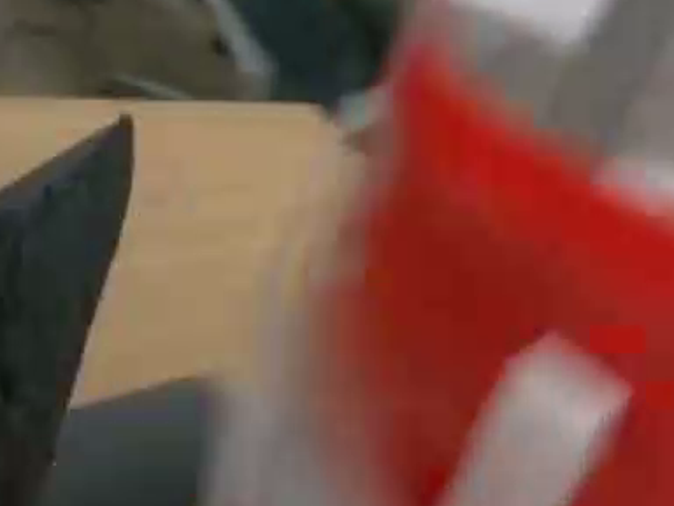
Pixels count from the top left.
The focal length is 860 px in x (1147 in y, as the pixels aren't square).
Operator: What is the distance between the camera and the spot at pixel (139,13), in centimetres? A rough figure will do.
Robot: Roughly 294 centimetres
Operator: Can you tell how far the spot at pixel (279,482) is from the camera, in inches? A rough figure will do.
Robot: Roughly 10 inches
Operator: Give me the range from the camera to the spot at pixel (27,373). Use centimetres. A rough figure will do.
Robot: Roughly 10 centimetres
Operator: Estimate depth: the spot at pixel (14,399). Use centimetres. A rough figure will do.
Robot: Roughly 10 centimetres
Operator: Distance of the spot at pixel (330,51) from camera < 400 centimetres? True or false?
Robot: True
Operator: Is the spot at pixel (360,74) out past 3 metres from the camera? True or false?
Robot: False
